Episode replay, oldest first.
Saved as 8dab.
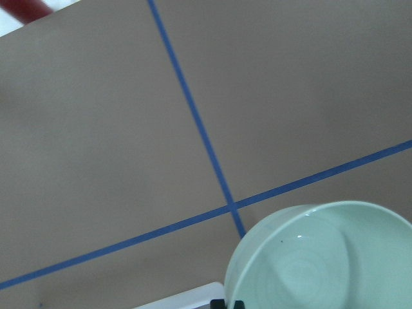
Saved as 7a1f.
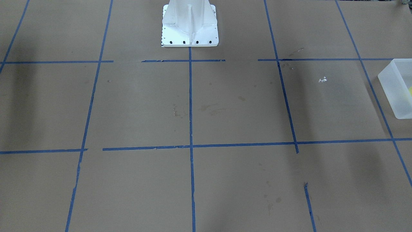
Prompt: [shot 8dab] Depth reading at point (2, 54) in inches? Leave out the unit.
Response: 19.7

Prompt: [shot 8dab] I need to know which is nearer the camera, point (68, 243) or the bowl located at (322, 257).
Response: bowl located at (322, 257)

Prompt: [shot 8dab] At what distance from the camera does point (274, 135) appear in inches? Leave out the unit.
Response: 16.8

